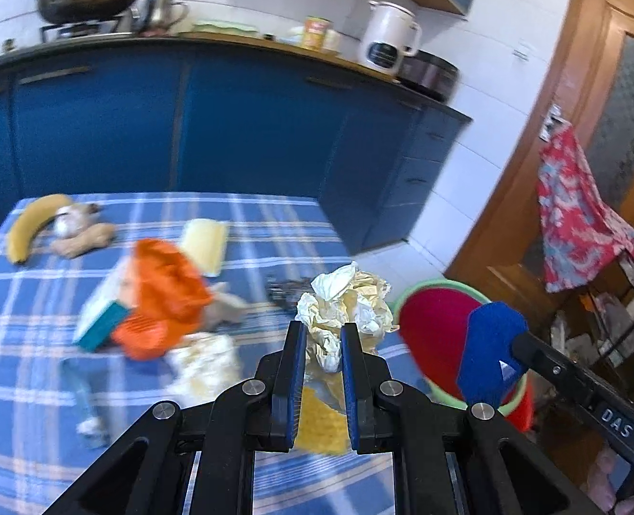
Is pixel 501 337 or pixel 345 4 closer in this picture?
pixel 501 337

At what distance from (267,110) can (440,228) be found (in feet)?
3.701

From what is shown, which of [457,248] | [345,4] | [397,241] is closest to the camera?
[345,4]

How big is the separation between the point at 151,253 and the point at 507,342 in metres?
0.263

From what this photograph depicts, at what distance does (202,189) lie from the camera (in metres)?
0.679

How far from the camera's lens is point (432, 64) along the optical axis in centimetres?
102.7

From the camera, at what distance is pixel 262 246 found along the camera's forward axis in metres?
0.380

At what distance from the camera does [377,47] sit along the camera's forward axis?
2.690 feet

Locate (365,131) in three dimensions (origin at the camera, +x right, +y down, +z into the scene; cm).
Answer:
(15.3, -40.4, 87.9)

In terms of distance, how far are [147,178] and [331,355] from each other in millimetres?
632

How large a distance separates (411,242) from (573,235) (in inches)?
37.28

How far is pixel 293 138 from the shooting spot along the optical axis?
741mm

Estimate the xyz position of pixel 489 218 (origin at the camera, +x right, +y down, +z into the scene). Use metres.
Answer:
(0.797, -0.180, 1.192)

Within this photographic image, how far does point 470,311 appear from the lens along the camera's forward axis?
1.509 ft

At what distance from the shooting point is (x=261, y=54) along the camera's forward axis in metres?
0.527

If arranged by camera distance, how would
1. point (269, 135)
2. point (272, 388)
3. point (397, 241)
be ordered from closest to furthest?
point (272, 388)
point (269, 135)
point (397, 241)

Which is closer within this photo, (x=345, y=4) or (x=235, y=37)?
(x=235, y=37)

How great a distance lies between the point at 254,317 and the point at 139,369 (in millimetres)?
128

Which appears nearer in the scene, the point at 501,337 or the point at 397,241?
the point at 501,337

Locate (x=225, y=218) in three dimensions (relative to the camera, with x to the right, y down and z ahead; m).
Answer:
(-0.132, -0.055, 0.408)

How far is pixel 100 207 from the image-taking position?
0.344 meters

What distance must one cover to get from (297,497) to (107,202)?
1.440 ft

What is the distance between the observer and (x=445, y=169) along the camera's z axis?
1.340 metres
